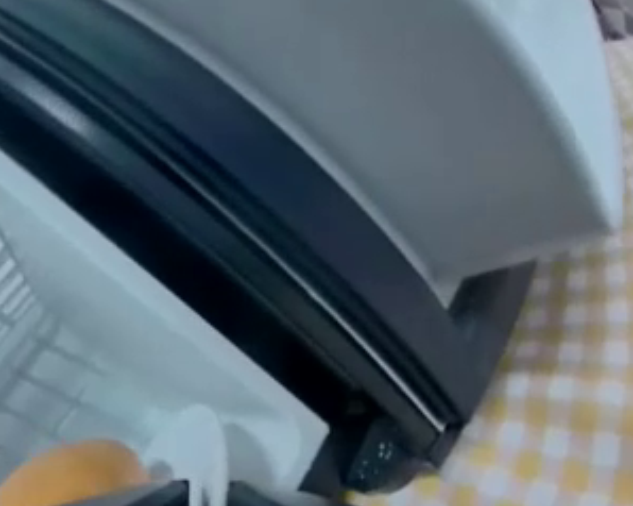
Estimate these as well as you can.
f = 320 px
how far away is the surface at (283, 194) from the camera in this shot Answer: 0.091 m
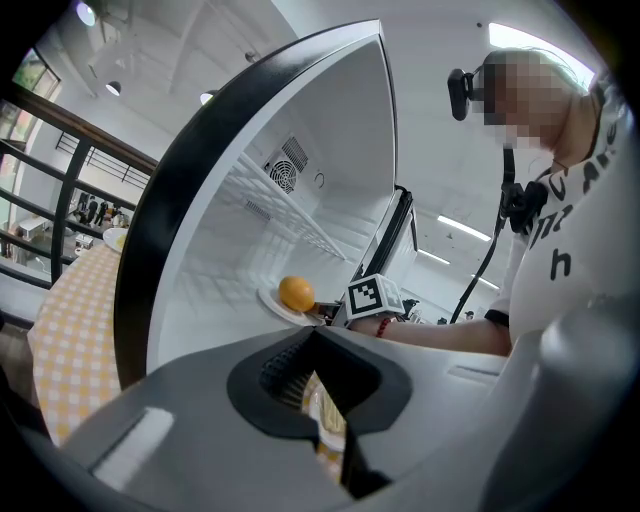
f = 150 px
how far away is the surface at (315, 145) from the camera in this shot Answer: 0.330 m
